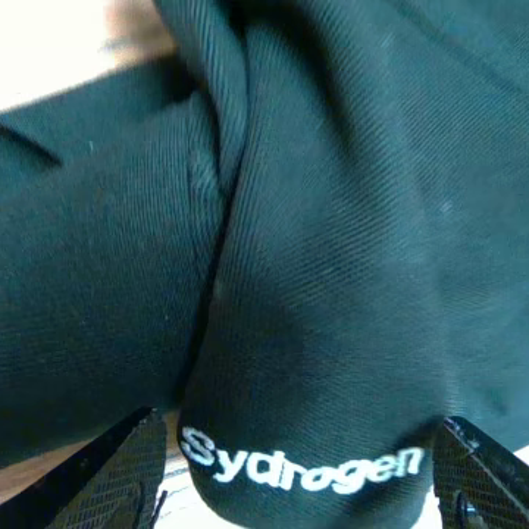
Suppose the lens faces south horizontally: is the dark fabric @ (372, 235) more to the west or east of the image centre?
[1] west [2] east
1
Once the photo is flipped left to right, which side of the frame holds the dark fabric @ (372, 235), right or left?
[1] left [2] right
1
